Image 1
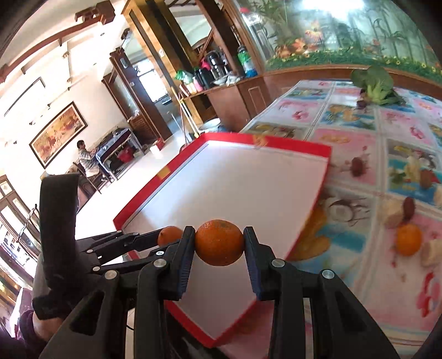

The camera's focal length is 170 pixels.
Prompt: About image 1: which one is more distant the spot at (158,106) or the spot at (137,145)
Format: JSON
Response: {"result": "spot at (158,106)"}

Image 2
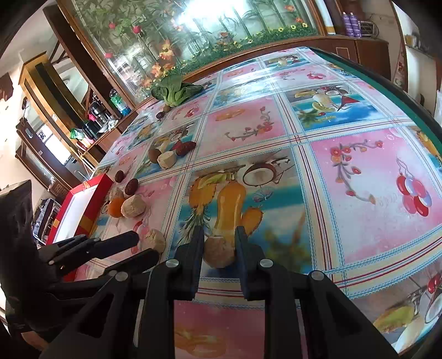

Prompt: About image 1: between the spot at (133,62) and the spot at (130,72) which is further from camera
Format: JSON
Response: {"result": "spot at (133,62)"}

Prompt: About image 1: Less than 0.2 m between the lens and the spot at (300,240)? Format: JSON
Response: {"result": true}

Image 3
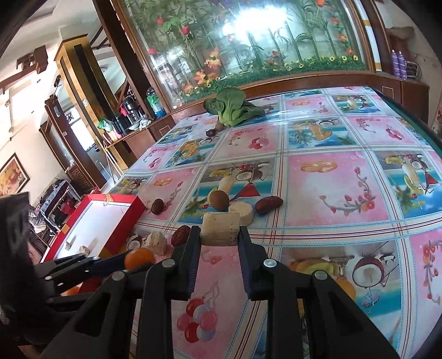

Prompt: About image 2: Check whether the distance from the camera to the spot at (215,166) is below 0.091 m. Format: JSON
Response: {"result": false}

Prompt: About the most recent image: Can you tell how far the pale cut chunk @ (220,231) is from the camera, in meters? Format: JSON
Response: {"result_m": 0.1}

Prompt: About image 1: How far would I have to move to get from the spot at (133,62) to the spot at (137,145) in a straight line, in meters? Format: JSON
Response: {"result_m": 2.8}

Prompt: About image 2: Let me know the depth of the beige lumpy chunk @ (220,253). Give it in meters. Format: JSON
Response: {"result_m": 0.1}

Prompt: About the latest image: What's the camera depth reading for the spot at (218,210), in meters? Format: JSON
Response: {"result_m": 0.2}

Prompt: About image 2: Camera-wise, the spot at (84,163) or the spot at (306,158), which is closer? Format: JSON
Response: {"result": "spot at (306,158)"}

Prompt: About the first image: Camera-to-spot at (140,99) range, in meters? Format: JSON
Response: {"result_m": 2.9}

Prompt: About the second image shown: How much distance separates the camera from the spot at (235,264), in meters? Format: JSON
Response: {"result_m": 0.1}

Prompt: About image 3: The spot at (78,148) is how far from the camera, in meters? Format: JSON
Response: {"result_m": 2.5}

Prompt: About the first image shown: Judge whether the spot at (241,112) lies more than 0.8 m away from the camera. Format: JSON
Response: {"result": true}

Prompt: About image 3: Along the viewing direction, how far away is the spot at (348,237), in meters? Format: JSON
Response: {"result_m": 0.1}

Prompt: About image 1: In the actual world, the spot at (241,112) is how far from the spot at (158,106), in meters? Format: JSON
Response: {"result_m": 3.3}

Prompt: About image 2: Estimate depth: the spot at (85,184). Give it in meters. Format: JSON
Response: {"result_m": 0.3}

